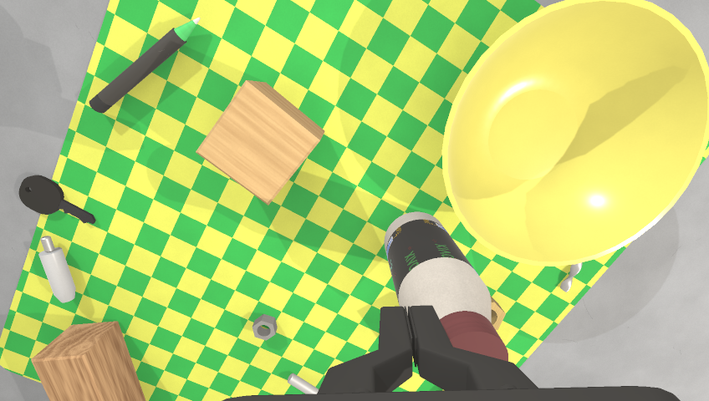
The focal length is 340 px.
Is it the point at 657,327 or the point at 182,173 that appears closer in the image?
the point at 182,173

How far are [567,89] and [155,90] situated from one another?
258 millimetres

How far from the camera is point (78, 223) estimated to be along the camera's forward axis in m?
0.236

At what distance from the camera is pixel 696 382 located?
0.974 feet

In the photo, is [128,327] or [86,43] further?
[128,327]

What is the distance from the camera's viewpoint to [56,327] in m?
0.262

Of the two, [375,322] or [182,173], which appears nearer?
[182,173]

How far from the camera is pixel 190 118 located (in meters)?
0.216

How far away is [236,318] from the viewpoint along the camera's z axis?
264mm

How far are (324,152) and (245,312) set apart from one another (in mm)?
141

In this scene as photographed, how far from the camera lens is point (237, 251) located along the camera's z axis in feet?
0.808

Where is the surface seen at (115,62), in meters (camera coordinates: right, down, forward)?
(-0.145, -0.084, 0.205)

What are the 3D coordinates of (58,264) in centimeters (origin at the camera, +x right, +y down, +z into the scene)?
(-20.7, 4.5, 23.5)

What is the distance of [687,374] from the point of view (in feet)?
0.965

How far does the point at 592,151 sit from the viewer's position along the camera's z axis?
0.730 feet

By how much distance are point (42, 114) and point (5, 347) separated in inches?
7.70

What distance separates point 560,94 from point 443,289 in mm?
152

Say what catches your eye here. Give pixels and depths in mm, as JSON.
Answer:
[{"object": "bowl", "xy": [577, 130], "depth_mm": 221}, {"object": "plug", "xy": [57, 271], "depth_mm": 235}, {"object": "nut", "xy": [264, 332], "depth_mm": 264}, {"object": "pen", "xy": [142, 67], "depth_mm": 198}, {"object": "cube", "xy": [260, 139], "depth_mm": 176}, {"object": "block", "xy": [89, 365], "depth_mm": 230}]
